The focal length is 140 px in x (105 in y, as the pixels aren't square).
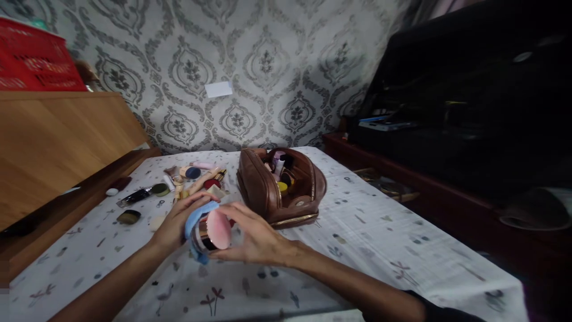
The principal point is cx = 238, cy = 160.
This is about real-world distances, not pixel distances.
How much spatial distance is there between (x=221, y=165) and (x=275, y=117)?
19.91 inches

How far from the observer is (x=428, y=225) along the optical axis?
322 millimetres

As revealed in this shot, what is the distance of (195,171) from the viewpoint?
0.563 meters

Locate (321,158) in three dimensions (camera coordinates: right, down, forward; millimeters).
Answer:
(361, -13, 615)

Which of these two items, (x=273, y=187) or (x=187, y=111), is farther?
(x=187, y=111)

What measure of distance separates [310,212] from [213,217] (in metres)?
0.237

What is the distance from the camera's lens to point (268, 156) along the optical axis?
516mm

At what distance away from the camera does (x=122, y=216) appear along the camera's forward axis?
0.392m

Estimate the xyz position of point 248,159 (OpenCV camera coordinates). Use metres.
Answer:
(0.027, -0.005, 0.393)

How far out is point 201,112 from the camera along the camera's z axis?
0.784 meters

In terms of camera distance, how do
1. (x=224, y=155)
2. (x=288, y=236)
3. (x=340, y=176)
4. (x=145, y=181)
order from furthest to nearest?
(x=224, y=155) → (x=145, y=181) → (x=340, y=176) → (x=288, y=236)

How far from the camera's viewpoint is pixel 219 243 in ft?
0.667

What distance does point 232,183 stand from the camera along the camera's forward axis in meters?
0.514

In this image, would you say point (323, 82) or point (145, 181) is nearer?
point (145, 181)

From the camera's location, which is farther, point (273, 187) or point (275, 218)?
point (275, 218)

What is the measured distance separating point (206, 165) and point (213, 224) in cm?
42.7

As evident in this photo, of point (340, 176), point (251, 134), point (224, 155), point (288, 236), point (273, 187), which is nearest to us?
point (273, 187)

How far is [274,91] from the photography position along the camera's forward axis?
0.734 metres

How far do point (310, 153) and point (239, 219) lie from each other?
584 mm

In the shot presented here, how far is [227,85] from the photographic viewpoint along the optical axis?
27.53 inches

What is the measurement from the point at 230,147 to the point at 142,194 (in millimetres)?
588

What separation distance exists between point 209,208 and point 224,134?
73.0 cm

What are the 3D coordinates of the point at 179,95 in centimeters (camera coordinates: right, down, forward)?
(-30.3, -44.3, 72.7)
